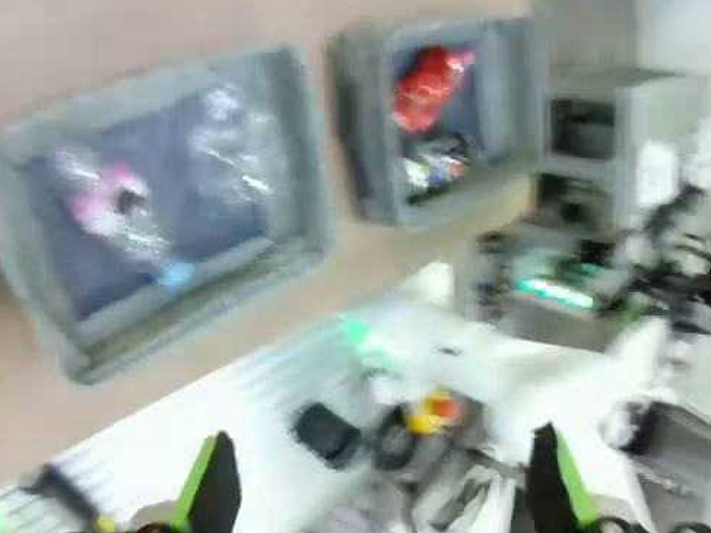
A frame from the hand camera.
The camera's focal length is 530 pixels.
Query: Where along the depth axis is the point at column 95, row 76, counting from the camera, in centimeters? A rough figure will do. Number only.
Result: 40
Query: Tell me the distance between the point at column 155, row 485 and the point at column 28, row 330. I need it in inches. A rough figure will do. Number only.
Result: 16
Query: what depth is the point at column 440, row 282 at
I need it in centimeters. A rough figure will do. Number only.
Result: 97
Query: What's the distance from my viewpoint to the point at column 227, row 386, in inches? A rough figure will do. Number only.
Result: 29
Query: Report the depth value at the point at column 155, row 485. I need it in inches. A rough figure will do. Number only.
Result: 28
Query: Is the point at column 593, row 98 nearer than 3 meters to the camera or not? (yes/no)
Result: yes
